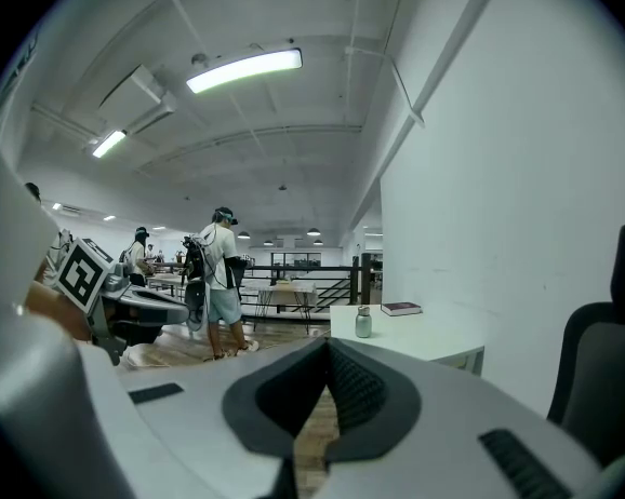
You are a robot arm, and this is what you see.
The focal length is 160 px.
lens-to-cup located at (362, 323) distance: 0.65 m
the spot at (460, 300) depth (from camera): 0.57 m
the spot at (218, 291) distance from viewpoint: 1.60 m
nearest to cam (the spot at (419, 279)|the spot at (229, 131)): The spot at (419, 279)
